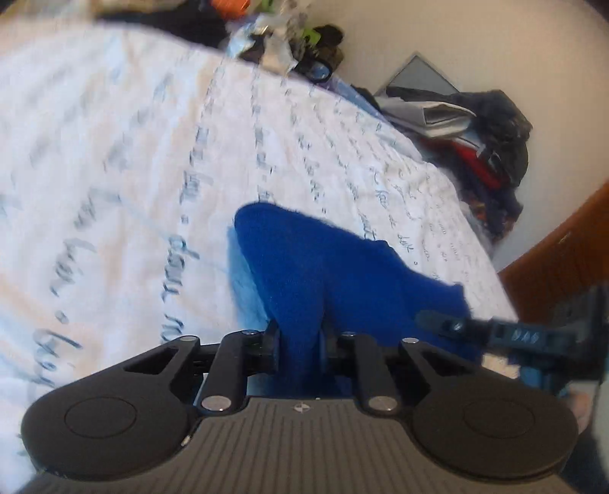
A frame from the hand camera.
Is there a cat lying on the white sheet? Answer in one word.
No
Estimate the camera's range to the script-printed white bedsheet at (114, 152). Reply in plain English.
The distance between the lens and the script-printed white bedsheet at (114, 152) is 17.7 centimeters.
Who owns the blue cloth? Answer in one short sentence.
I can't tell from the photo who owns it.
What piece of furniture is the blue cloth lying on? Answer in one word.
Bed
